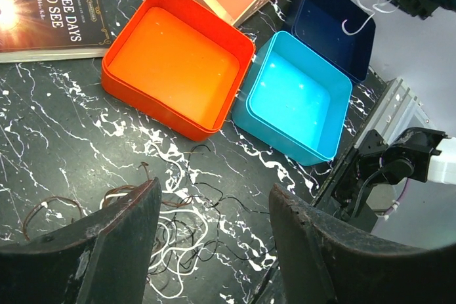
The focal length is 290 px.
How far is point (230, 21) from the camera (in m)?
0.53
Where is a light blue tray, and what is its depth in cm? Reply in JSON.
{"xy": [285, 143], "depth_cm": 47.7}
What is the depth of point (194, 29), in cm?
49.3
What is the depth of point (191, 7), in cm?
45.5
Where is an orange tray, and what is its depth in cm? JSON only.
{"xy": [160, 113], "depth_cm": 40.9}
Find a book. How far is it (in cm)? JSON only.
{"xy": [22, 21], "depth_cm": 37.8}
